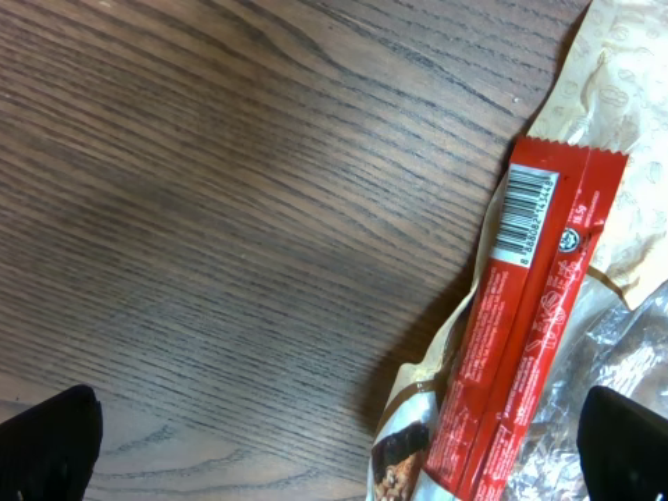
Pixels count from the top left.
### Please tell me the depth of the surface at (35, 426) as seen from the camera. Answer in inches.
2.8 inches

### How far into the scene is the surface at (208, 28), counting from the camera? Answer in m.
0.144 metres

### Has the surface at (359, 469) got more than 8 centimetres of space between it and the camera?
yep

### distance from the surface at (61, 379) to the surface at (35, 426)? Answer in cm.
11.7 centimetres

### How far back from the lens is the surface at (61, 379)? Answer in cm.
17.1 centimetres

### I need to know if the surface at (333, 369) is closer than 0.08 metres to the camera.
nope

